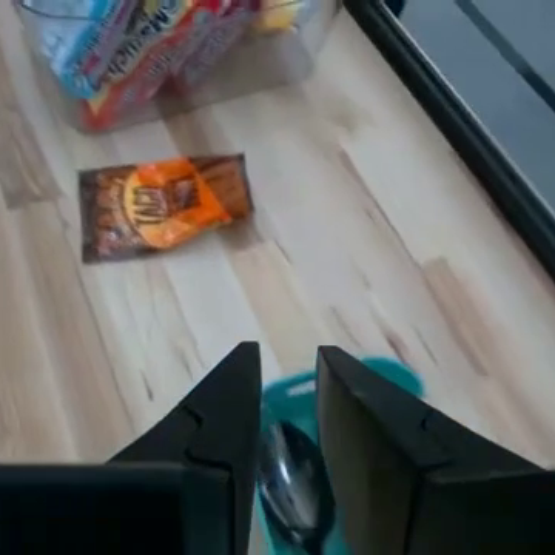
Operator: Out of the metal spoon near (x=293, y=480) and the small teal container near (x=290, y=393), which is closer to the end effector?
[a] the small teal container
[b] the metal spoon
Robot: [a]
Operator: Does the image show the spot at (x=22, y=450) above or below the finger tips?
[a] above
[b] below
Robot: [b]
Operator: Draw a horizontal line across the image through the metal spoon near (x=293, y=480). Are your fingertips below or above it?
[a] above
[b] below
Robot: [a]
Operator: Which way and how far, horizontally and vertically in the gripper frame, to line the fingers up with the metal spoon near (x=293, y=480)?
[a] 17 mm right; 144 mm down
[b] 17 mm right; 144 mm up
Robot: [a]
